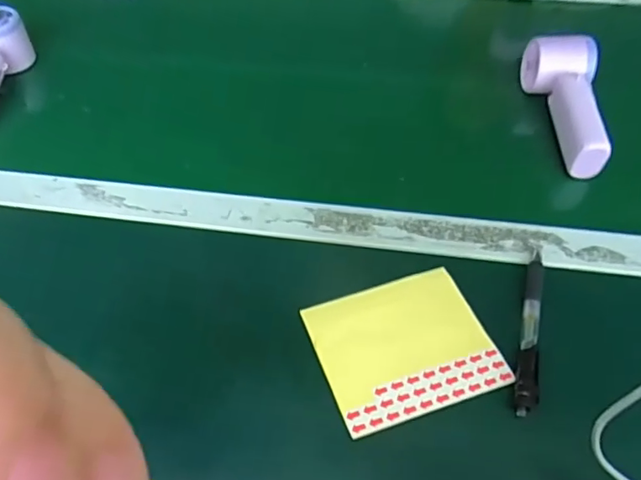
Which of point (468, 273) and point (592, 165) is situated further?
point (592, 165)

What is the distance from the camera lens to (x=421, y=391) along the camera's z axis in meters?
0.359

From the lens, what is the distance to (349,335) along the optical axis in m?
0.377

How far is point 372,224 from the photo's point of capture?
0.449 meters

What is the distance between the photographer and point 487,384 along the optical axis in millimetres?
364

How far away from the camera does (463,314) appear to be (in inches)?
15.67

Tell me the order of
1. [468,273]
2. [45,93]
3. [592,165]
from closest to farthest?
[468,273]
[592,165]
[45,93]

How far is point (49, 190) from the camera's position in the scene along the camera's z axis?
46.4cm

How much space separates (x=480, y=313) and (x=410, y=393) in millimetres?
88

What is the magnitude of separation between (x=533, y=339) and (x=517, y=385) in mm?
39

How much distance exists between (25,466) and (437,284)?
1.225 ft

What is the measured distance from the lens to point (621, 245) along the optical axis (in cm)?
44.4

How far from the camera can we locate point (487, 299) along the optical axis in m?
0.408

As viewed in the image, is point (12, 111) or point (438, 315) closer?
point (438, 315)

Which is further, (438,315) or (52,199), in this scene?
(52,199)

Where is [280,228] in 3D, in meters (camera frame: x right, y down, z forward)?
(-0.034, -0.010, 0.439)

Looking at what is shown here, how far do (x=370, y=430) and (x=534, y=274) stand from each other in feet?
0.588

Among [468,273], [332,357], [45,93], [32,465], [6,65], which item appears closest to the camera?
[32,465]

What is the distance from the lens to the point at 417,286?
1.331 ft

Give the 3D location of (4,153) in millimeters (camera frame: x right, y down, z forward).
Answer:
(-348, -96, 553)

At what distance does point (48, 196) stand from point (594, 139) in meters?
0.488

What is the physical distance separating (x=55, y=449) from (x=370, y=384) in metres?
0.314

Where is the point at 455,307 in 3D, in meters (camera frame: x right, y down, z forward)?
(0.101, 0.051, 0.401)
